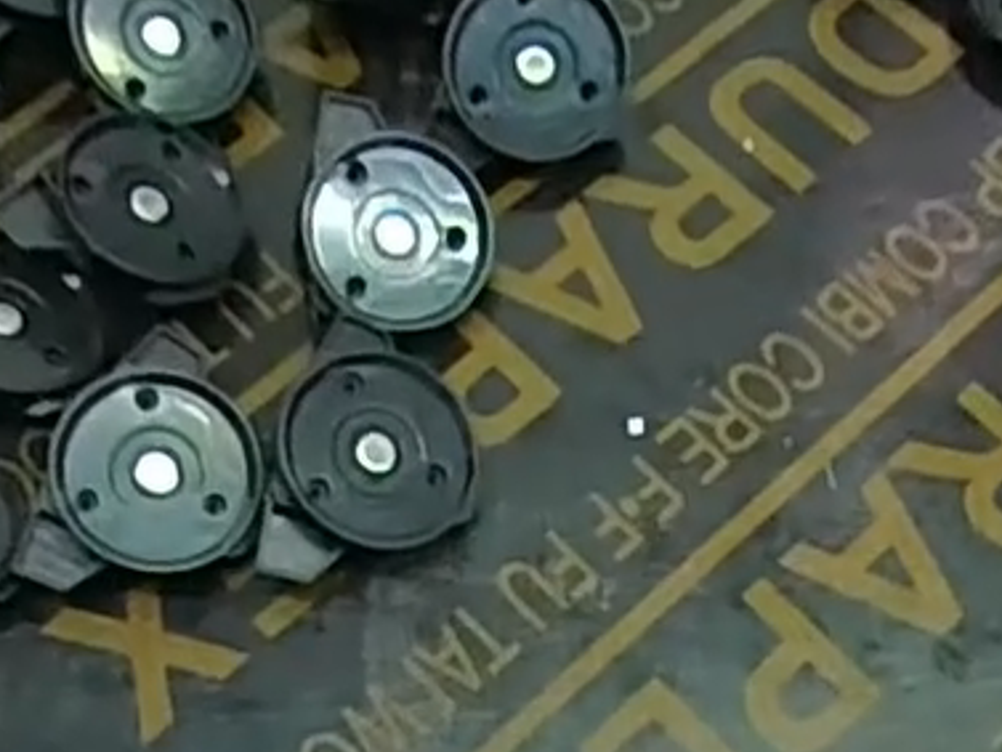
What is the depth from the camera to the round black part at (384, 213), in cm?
34.8
